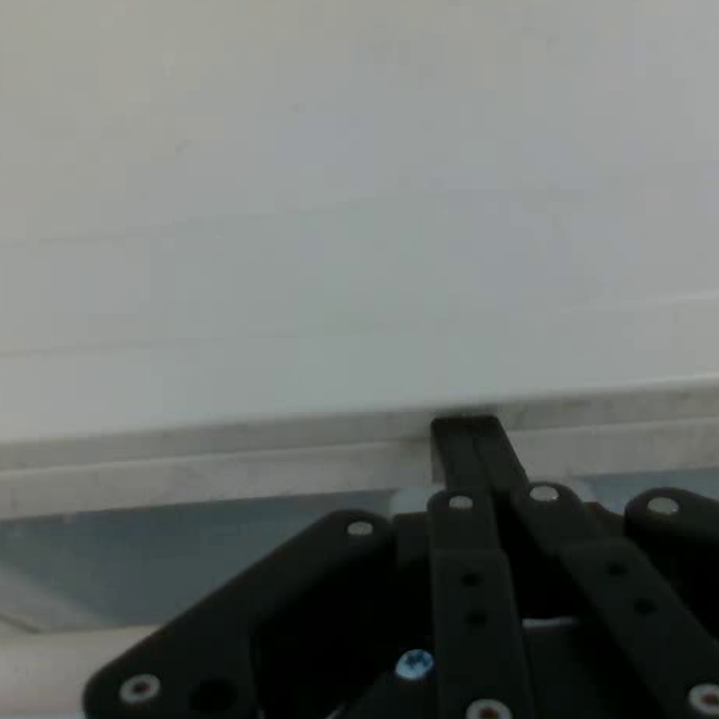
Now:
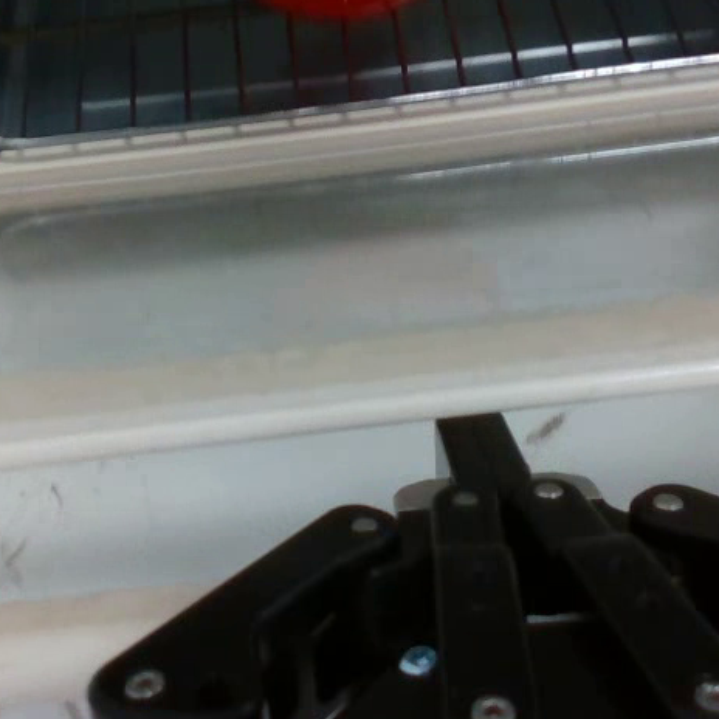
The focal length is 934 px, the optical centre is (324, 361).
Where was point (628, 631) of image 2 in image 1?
on the gripper
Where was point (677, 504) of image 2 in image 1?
on the gripper
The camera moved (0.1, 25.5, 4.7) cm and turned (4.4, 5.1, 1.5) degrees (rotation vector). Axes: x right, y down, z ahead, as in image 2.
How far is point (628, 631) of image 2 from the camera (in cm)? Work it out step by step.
In image 1: it moves with the camera, so can't triangulate
Depth by eye ≈ 10.5 cm
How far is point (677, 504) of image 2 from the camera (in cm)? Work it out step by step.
In image 1: it moves with the camera, so can't triangulate
Depth by eye ≈ 14.3 cm
